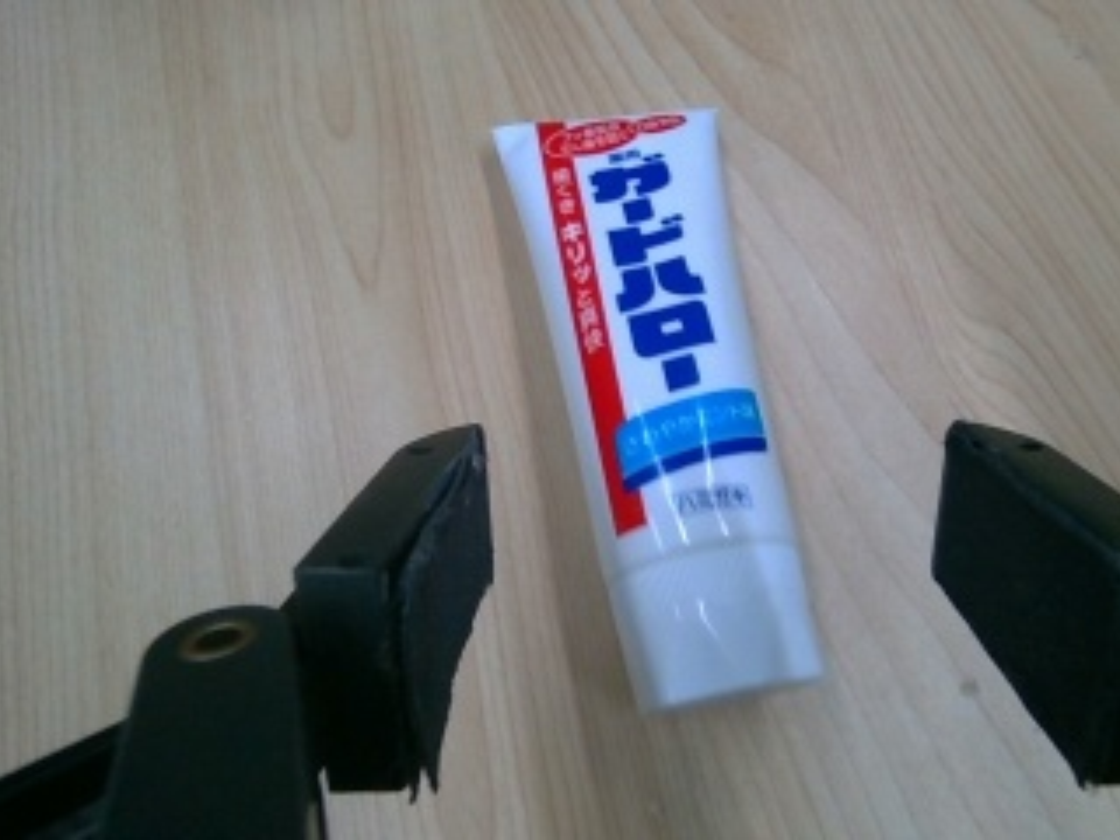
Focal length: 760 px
1. Of the wooden table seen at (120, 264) and the toothpaste tube, which has the smaller depth?
the toothpaste tube
2. Can you estimate how wide the toothpaste tube actually is?
0.039 meters
3. I want to know how far the wooden table is from the toothpaste tube seen at (652, 376).
0.141 meters
